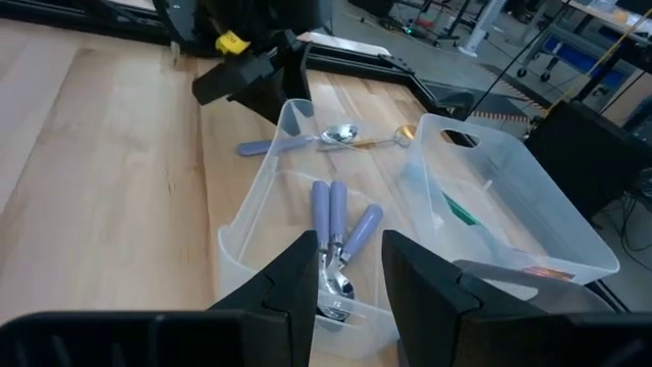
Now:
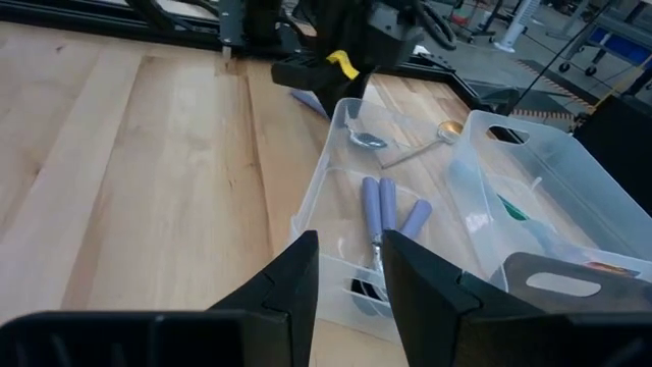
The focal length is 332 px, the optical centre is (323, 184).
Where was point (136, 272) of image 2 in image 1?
[49, 290]
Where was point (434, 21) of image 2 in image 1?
moved
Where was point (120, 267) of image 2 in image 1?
[30, 284]
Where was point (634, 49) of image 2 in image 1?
[582, 58]
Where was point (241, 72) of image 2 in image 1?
[191, 69]
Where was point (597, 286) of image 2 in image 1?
[534, 291]
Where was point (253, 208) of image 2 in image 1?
[193, 214]
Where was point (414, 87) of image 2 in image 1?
[373, 88]
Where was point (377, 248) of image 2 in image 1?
[324, 255]
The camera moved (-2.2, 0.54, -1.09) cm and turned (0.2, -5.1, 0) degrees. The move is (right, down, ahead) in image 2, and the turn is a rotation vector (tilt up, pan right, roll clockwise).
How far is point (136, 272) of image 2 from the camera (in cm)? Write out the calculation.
Match in image 1: (49, 290)
Lens distortion: small
Without the rotation = (49, 290) rotated by (-0.2, 5.1, 0) degrees = (95, 284)
Shift in x = 95 - 136 = -41 px
Pixels from centre = 95 - 323 = -228 px
Depth = (focal length × move right - pixels from centre × move ahead) / shift = (332 × (-2.2) - (-228) × (-1.09)) / (-41) = (-730.4 - 248.52) / (-41) = -978.92 / (-41) = 23.9 cm
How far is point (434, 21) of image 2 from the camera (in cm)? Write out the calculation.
Match in image 1: it moved, so can't triangulate
Estimated depth ≈ 29.8 cm
